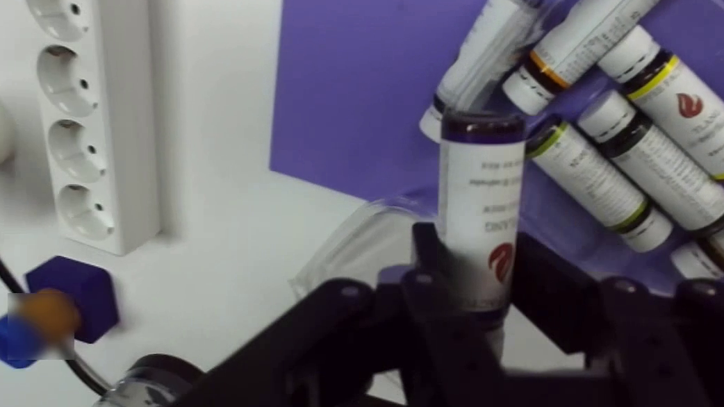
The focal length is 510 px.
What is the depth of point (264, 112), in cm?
30.3
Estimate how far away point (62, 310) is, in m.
0.380
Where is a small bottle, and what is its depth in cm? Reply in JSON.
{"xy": [562, 153], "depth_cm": 24.2}
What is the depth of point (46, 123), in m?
0.301
